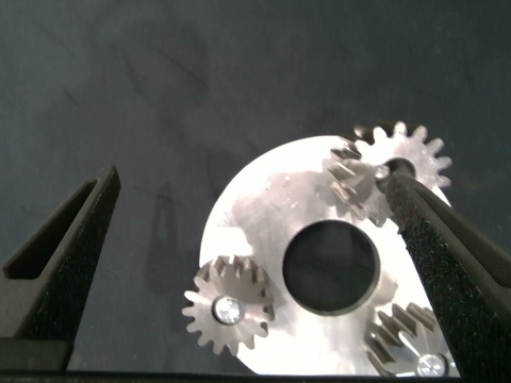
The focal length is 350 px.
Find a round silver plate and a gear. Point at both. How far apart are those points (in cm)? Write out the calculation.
Round silver plate: pixel (278, 198), depth ≈ 17.3 cm
Gear: pixel (230, 312), depth ≈ 15.7 cm
Offset in the image plane ≈ 5.7 cm
Depth offset = 17.3 − 15.7 = 1.6 cm
Distance = √(offset in the image plane² + depth offset²) = √(5.7² + 1.6²) = 5.9 cm
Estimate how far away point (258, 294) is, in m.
0.157
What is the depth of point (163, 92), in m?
0.194
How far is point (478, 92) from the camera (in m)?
0.183
